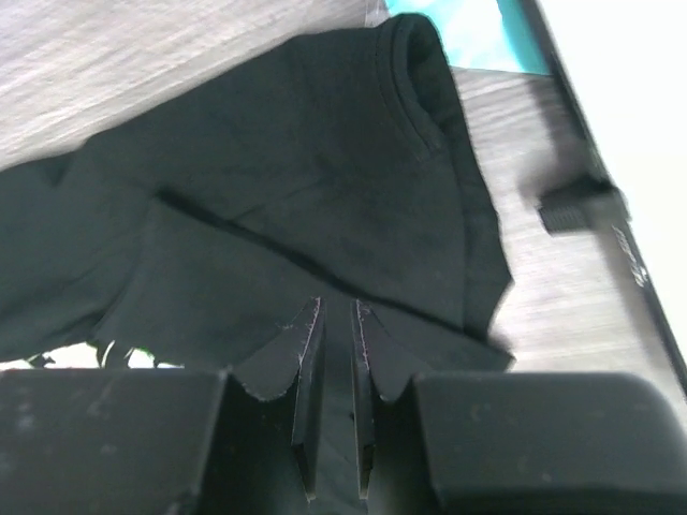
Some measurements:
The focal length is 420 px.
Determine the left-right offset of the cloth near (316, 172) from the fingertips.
Left by 0.4 inches
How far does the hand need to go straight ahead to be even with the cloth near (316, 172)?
2.6 inches
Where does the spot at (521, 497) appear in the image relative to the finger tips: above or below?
Below
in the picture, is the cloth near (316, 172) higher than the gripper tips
Yes
